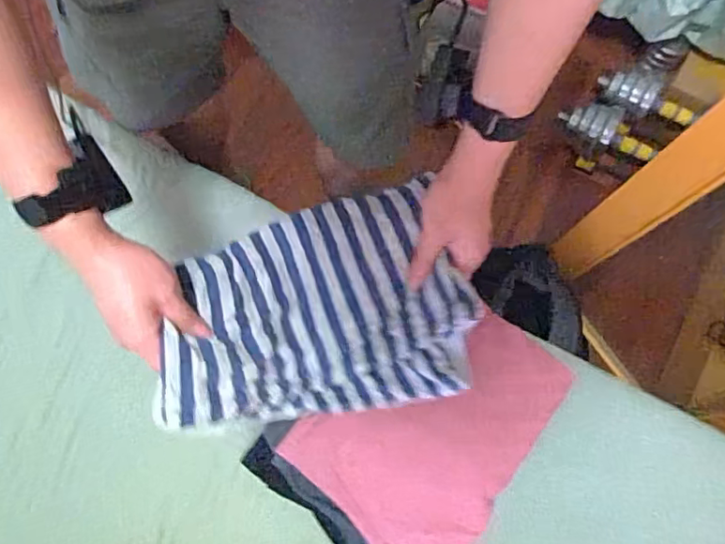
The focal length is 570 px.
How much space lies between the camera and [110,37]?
0.681 metres

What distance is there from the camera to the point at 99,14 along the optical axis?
656mm

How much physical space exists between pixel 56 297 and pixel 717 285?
4.162ft

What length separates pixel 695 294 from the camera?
131.7cm

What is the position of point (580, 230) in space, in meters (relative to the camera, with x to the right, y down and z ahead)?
(0.341, -0.062, 0.940)

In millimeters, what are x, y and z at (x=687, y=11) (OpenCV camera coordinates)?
(679, -543, 1309)

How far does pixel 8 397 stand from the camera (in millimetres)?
751

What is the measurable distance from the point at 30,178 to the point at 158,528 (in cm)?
51.9

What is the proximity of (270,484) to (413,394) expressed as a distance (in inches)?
10.55

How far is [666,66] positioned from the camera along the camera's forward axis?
151.6 centimetres

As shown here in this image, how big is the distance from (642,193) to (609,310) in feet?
2.478

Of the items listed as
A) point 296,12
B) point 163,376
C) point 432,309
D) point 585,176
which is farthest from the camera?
point 585,176

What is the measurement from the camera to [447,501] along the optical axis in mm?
674

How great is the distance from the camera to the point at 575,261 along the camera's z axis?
0.976 metres

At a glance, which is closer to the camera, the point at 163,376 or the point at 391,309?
the point at 163,376

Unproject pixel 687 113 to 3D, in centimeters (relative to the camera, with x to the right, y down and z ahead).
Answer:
(76.8, -37.0, 145.9)

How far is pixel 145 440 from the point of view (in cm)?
75.3

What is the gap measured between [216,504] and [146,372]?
206mm

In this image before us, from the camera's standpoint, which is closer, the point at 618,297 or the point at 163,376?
the point at 163,376

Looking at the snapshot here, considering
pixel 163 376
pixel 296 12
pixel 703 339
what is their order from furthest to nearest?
pixel 703 339 > pixel 296 12 > pixel 163 376

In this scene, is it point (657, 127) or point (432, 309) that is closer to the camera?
point (432, 309)

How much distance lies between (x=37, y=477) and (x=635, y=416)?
82.8 centimetres

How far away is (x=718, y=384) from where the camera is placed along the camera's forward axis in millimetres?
1179
